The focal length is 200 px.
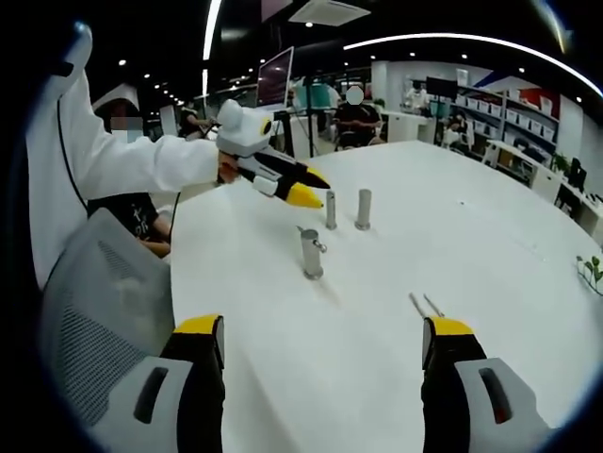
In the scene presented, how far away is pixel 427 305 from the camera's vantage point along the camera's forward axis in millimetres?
198

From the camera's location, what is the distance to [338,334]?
18.6 centimetres

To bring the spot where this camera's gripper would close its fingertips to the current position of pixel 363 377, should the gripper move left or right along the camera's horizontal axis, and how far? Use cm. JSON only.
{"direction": "right", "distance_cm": 4.2}

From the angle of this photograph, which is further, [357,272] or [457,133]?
[457,133]

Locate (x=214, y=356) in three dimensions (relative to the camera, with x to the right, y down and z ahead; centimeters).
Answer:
(-6.2, 7.8, 9.6)

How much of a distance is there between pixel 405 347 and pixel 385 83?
641.4 cm

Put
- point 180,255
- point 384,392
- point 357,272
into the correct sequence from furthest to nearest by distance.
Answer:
point 180,255, point 357,272, point 384,392

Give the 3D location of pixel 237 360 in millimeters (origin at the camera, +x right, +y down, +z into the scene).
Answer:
(-77, 132, 163)

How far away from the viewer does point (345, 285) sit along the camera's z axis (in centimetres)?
23.7

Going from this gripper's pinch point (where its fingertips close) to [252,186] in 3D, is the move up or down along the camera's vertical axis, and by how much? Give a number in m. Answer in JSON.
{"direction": "up", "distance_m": 0.124}

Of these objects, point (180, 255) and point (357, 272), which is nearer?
point (357, 272)

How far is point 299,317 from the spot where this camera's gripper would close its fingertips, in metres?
0.090

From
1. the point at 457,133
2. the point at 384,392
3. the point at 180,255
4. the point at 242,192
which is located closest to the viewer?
the point at 384,392

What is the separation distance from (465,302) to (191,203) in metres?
0.608

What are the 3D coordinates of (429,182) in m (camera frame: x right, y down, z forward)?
(0.315, -0.132, 0.469)

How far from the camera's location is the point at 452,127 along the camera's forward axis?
3068mm

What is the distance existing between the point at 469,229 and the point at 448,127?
14.385 ft

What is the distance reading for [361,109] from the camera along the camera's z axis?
2.087m

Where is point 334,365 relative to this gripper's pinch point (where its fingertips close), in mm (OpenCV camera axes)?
(16, 65, 33)

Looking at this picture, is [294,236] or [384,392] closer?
[384,392]

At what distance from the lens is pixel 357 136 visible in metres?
2.105

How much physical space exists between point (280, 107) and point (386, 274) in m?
0.644

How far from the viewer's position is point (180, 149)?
0.247 meters

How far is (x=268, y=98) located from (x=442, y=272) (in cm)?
81.0

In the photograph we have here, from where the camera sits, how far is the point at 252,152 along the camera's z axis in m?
0.262

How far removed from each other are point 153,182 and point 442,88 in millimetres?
4110

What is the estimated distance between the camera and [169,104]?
3.365 meters
